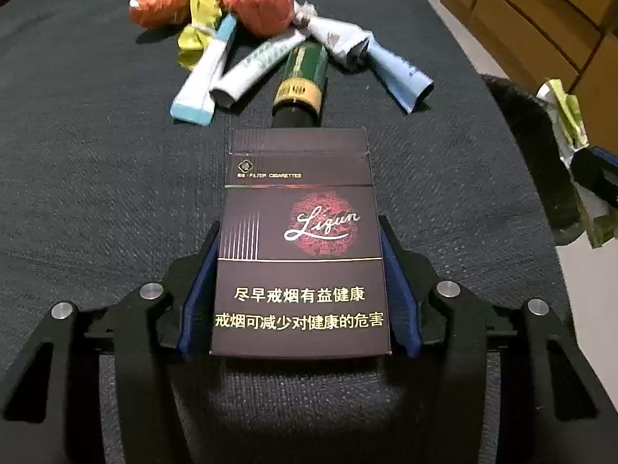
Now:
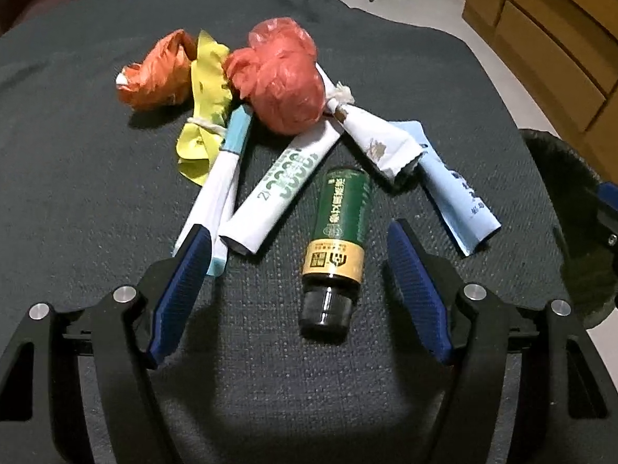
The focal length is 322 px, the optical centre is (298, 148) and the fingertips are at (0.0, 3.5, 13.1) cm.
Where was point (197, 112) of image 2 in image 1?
[194, 22]
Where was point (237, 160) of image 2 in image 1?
[225, 46]
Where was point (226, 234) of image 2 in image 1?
[215, 88]
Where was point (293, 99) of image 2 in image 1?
[268, 1]
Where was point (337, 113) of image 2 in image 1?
[303, 21]
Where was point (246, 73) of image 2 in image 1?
out of view
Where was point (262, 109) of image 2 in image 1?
[245, 13]
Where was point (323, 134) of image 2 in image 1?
[292, 36]
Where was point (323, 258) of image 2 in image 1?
[288, 89]
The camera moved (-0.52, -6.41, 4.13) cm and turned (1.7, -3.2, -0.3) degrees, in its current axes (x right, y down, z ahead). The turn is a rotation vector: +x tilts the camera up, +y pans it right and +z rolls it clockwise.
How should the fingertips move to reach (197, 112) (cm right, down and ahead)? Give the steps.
In image 1: (194, 22)
Lens distortion: too large to triangulate
Depth by eye ≈ 17.1 cm
Right of the camera ≈ -5.6 cm
Down from the camera ≈ -2.0 cm
Offset = (right, down, depth) − fingertips = (-5.6, -2.0, 17.1) − (0.0, 3.5, 13.1) = (-5.6, -5.5, 4.0) cm
Between the fingers? no
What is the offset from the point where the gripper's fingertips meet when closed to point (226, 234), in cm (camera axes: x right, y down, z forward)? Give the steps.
In image 1: (215, 88)
Lens distortion: small
Corrected for the turn = (215, 88) rotated by (-1.7, 3.2, 0.3) degrees = (235, 98)
Parallax in y = 98 − 234 = -136 px
Pixels from centre = 98 − 148 = -50 px
Depth = (focal length × move down − pixels from centre × move ahead) / parallax = (322 × (-6.41) − (-50) × 4.13) / (-136) = (-2064.02 − (-206.5)) / (-136) = -1857.52 / (-136) = 13.7 cm
Right of the camera ≈ -3.2 cm
Down from the camera ≈ 3.8 cm
Offset = (right, down, depth) − fingertips = (-3.2, 3.8, 13.7) − (0.0, 3.5, 13.1) = (-3.2, 0.3, 0.6) cm
Between the fingers? maybe
